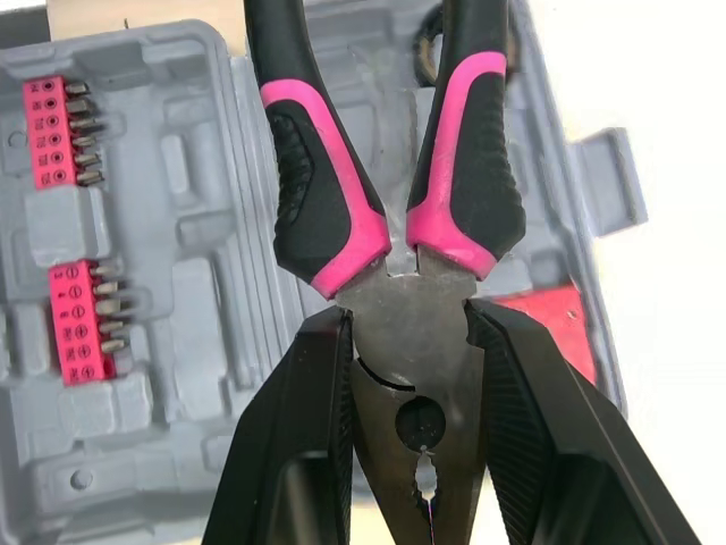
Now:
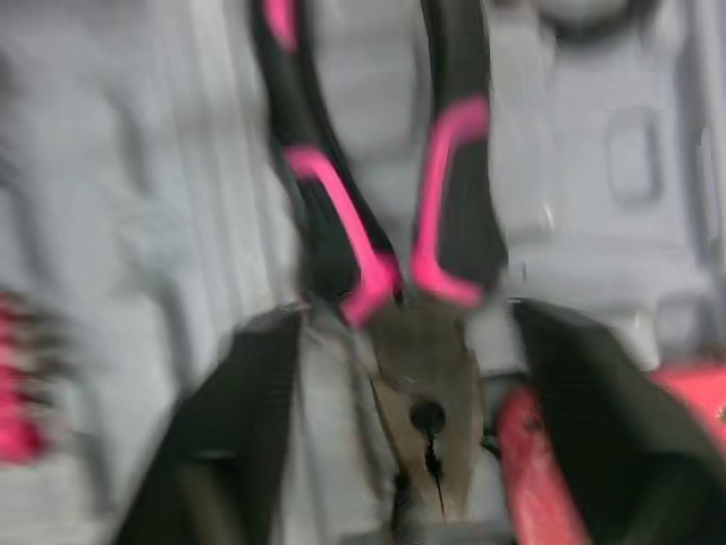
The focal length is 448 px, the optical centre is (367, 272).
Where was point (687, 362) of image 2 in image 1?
[551, 290]
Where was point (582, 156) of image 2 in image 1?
hidden
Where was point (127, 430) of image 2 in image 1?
[177, 355]
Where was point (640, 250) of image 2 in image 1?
hidden
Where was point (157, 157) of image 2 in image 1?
[205, 168]
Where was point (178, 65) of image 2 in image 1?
[222, 111]
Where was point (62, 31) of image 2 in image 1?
[143, 91]
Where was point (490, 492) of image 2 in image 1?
hidden
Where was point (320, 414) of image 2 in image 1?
hidden
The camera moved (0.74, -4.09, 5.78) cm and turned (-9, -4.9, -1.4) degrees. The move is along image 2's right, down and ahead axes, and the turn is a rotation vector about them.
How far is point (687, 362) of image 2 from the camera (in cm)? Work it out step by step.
In image 1: (551, 290)
Lens distortion: small
Corrected for the turn = (551, 290) rotated by (9, 4.9, 1.4) degrees = (599, 224)
Shift in y = 224 − 362 = -138 px
Pixels from centre = 224 − 272 = -48 px
Depth = (focal length × move down − pixels from centre × move ahead) ÷ shift = (448 × (-4.09) − (-48) × 5.78) ÷ (-138) = (-1832.32 − (-277.44)) ÷ (-138) = -1554.88 ÷ (-138) = 11.3 cm
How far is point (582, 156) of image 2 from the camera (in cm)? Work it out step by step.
In image 1: hidden, so can't triangulate
Depth ≈ 11.3 cm
